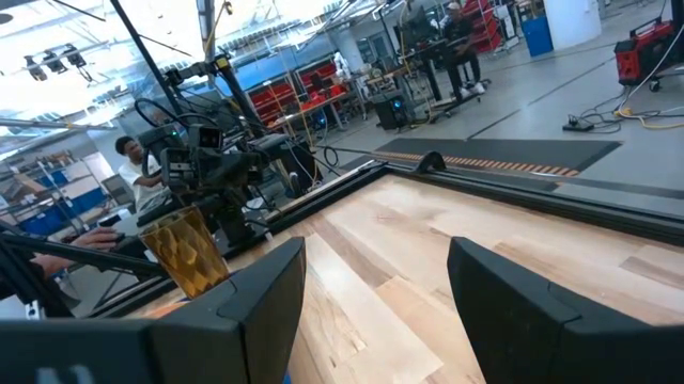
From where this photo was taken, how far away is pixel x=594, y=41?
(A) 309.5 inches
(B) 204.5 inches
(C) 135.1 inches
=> (B) 204.5 inches
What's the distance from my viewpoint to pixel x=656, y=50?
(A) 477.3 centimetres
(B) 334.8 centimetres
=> (B) 334.8 centimetres
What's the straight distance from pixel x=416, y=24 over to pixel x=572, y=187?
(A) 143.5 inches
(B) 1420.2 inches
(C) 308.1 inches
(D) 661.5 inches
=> (A) 143.5 inches
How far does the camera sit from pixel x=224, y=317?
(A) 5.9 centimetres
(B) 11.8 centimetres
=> (A) 5.9 centimetres
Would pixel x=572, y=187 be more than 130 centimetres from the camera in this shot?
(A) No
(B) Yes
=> (B) Yes
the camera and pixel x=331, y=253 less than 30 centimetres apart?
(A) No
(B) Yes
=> (A) No
